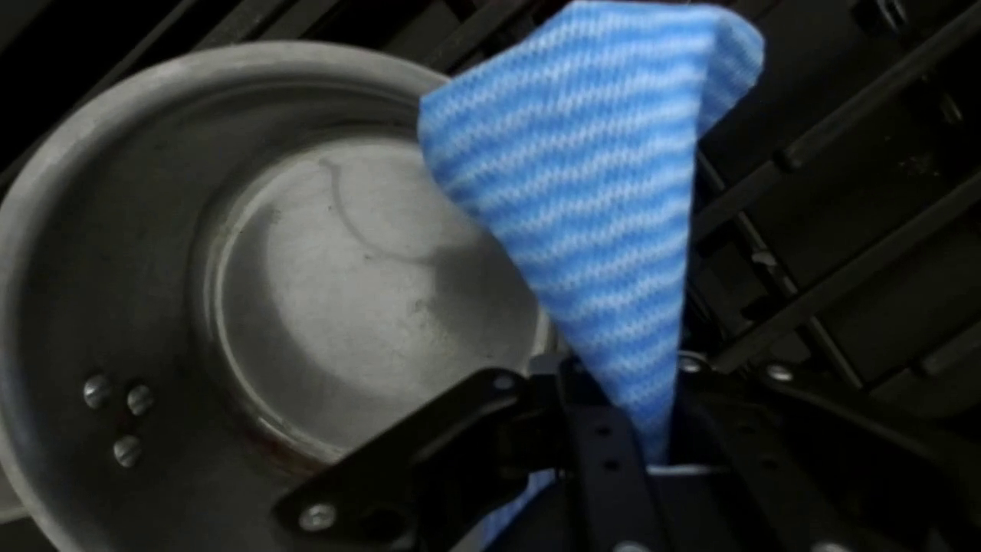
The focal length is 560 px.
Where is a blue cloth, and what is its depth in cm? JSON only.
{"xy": [582, 169], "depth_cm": 10.8}
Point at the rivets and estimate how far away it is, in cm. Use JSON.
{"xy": [139, 399], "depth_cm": 16.5}
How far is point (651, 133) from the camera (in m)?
0.106
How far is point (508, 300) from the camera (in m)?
0.197
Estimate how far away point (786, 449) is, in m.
0.092
